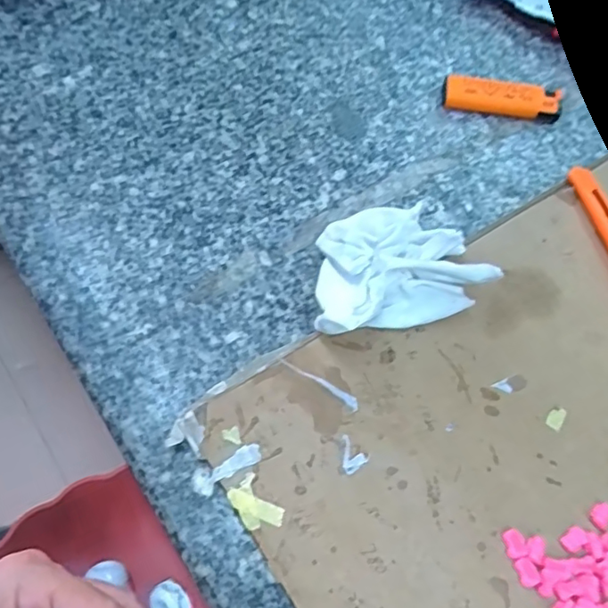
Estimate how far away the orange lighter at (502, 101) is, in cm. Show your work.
Edges: (442, 90), (561, 105)
Actual size ≈ 8.3 cm
Size in the image = sqrt((561 - 442)^2 + (105 - 90)^2) = 120 px
Focal length ≈ 570 px
Depth = focal length * actual size / size in the image = 570 * 8.3 / 120 = 39.4 cm
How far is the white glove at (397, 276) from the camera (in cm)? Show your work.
Edges: (315, 296), (503, 272)
Actual size ≈ 10.3 cm
Size in the image = sqrt((503 - 315)^2 + (296 - 272)^2) = 190 px
Depth = focal length * actual size / size in the image = 570 * 10.3 / 190 = 30.9 cm
